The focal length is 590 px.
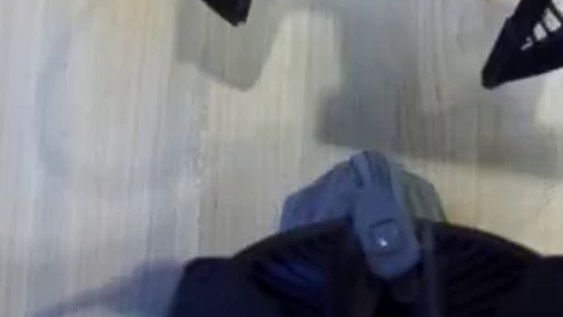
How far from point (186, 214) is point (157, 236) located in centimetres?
1.6

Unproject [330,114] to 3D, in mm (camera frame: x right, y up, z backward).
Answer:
(25, 22, -294)

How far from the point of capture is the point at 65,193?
28.7cm

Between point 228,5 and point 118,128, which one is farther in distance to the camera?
point 118,128

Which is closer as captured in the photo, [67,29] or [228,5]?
[228,5]

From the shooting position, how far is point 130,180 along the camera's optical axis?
11.35 inches

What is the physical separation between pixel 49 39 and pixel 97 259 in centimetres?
10.3

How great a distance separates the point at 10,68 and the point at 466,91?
216 mm

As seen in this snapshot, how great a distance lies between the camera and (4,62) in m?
0.293

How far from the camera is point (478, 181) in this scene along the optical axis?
0.958 feet

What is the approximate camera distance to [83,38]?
0.295 meters

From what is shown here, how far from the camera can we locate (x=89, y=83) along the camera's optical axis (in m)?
0.293

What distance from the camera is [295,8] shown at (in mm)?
300

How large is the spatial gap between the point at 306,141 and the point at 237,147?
0.109ft

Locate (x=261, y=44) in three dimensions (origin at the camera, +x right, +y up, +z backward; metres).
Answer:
(-0.009, 0.056, -0.297)

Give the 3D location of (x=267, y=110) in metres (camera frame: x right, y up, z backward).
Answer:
(-0.006, 0.023, -0.293)

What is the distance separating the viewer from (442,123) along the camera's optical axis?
11.61 inches

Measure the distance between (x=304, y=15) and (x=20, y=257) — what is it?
172 mm

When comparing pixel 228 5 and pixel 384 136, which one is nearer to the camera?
pixel 228 5

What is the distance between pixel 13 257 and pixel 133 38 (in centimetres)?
11.3

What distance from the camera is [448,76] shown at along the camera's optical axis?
298mm
